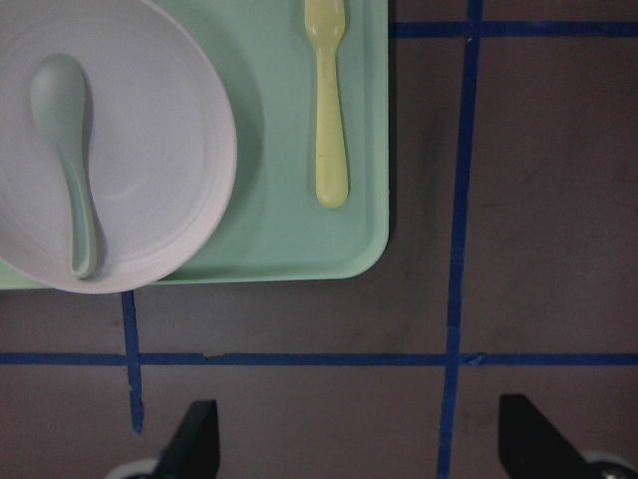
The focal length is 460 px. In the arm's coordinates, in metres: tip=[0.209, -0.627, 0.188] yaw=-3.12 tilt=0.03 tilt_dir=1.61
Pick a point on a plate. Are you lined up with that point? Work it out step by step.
Plate: pixel (162, 140)
Going straight down, the gripper lands at: (339, 287)
Gap right in the picture ≈ -0.119 m
Gap up in the picture ≈ 0.108 m
Picture right, in the arm's axes = (cos(yaw), sin(yaw)) = (cos(-3.12), sin(-3.12)) = (-1.000, -0.022)
Picture up, in the arm's axes = (-sin(yaw), cos(yaw)) = (0.022, -1.000)
Move = gap right * picture right + gap up * picture up = -0.119 * (-1.000, -0.022) + 0.108 * (0.022, -1.000) = (0.121, -0.105) m
Goal = tip + move = (0.209, -0.627) + (0.121, -0.105) = (0.330, -0.732) m
Distance to move = sqrt(0.121^2 + (-0.105)^2) = 0.160 m
Lined up (within 0.02 m)? 0.160 >= 0.02, so no
